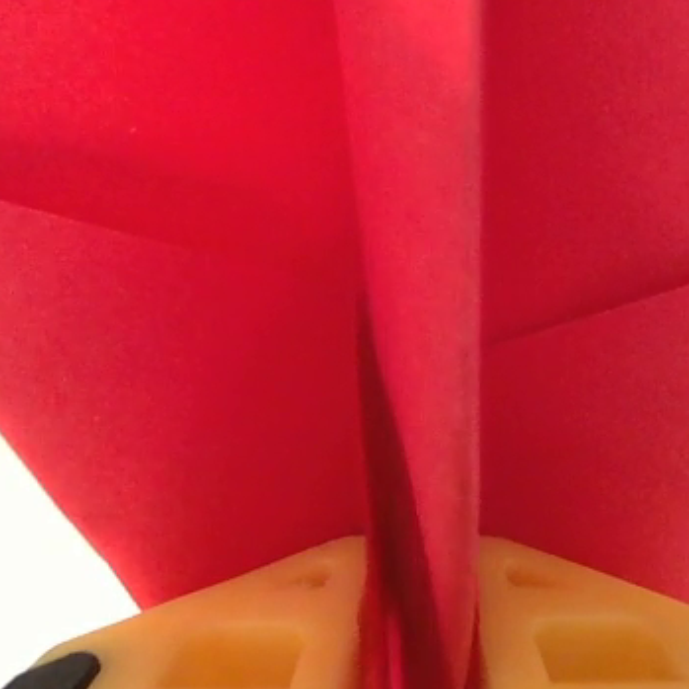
the red paper located at (589, 101) L/R: right
depth reading for the red paper located at (589, 101) (mm): 80
